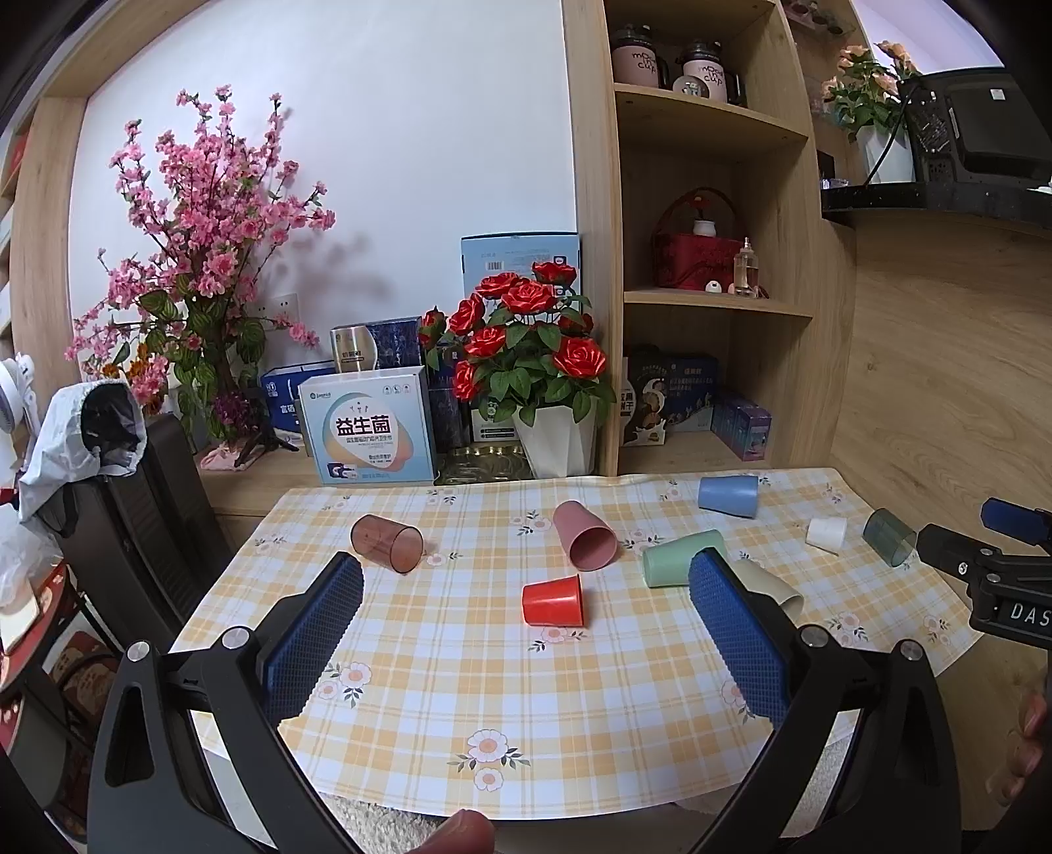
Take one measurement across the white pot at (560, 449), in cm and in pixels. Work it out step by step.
Real size: about 13.4 cm
Edges: (523, 446), (594, 438)
Size in the image = sqrt((594 - 523)^2 + (446 - 438)^2) = 71 px
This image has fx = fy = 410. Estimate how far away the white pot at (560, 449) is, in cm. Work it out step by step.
Distance from the camera = focal length * real size / size in the image = 410 * 13.4 / 71 = 77.4 cm
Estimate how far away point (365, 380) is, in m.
0.758
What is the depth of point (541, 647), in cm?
42.1
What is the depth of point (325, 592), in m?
0.087
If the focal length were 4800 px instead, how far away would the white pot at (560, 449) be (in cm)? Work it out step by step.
Distance from the camera = focal length * real size / size in the image = 4800 * 13.4 / 71 = 905.9 cm
